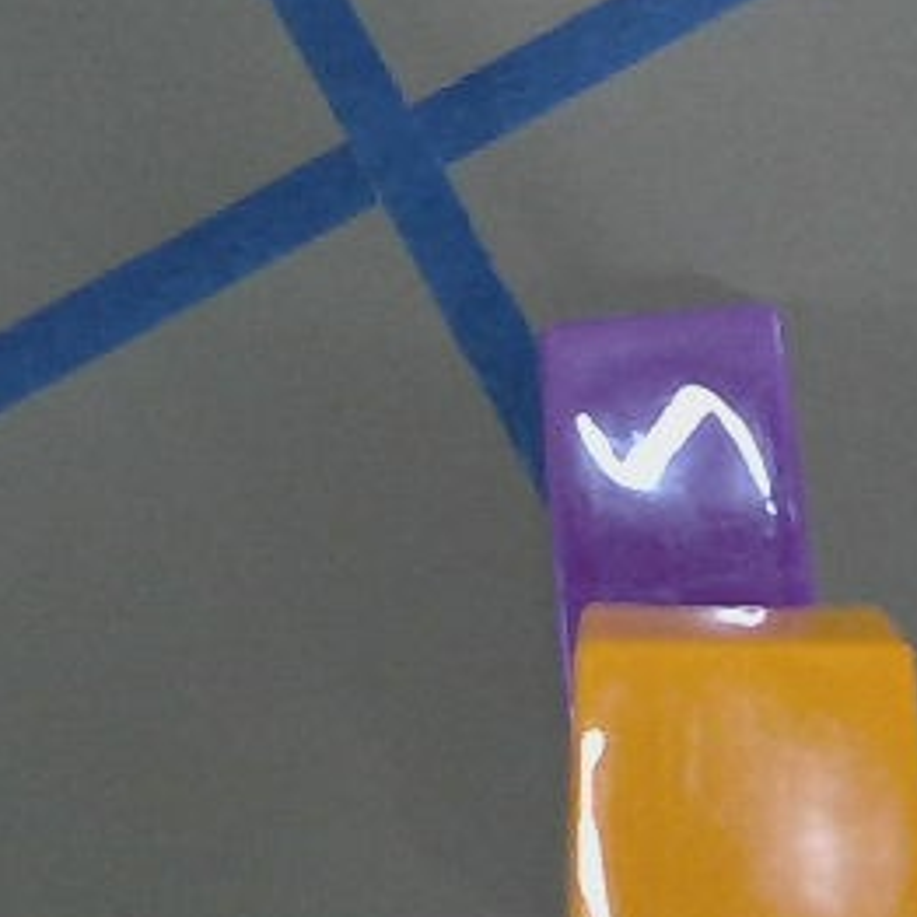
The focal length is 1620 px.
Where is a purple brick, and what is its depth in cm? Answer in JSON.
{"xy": [673, 470], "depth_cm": 20.1}
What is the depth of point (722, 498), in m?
0.200
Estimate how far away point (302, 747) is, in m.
0.228
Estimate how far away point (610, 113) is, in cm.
22.7
